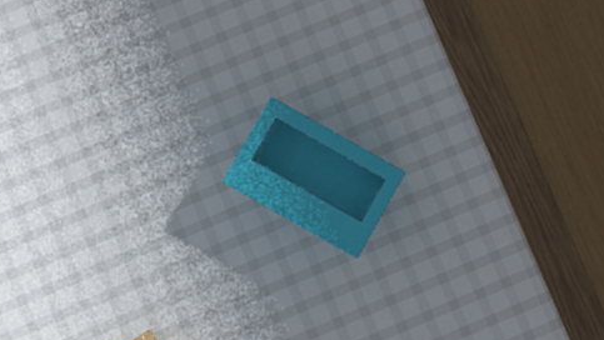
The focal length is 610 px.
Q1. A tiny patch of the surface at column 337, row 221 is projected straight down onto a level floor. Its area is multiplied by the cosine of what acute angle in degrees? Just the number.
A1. 0

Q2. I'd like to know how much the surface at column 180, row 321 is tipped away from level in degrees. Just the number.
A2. 0

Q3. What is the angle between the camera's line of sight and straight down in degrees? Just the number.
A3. 4

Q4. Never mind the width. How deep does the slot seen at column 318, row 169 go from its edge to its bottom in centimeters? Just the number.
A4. 1.8

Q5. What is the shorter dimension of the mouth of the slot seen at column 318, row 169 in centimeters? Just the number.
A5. 2.1

